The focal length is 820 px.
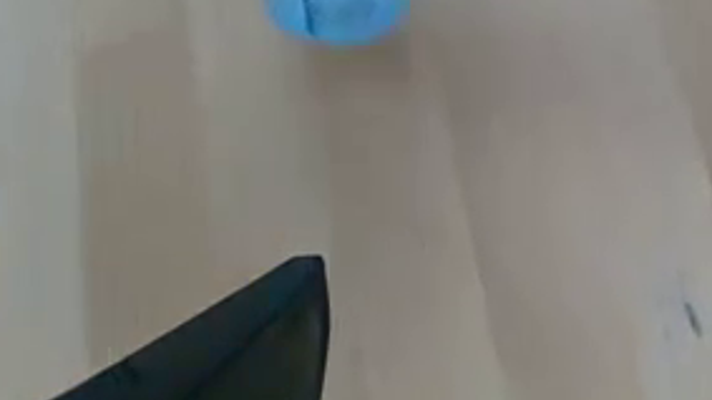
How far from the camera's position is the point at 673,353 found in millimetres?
275

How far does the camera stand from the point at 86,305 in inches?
12.40

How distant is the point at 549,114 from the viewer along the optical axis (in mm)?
311

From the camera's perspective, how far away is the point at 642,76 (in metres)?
0.31

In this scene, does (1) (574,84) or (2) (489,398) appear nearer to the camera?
(2) (489,398)

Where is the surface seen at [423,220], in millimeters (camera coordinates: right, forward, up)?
(26, 305, -7)

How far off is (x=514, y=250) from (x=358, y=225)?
5.8cm

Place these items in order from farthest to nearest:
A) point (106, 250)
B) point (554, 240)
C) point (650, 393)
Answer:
point (106, 250) > point (554, 240) > point (650, 393)

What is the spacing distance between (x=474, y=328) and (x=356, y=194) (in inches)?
2.64

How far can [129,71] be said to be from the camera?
346mm

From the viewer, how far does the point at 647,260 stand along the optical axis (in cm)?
28.7

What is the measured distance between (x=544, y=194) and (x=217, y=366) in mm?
240

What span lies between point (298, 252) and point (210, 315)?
0.22m

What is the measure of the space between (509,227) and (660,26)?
4.16 inches

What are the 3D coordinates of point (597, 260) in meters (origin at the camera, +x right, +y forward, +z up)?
(0.088, 0.290, -0.022)

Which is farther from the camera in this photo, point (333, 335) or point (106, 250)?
point (106, 250)

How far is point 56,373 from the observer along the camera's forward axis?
1.011 feet

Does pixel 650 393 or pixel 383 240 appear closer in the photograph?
pixel 650 393

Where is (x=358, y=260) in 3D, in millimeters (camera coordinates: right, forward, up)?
(2, 304, -22)

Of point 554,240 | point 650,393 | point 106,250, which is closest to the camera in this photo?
point 650,393

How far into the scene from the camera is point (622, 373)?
27.6 centimetres

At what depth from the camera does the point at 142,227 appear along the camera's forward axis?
1.055ft

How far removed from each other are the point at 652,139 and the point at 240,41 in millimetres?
170
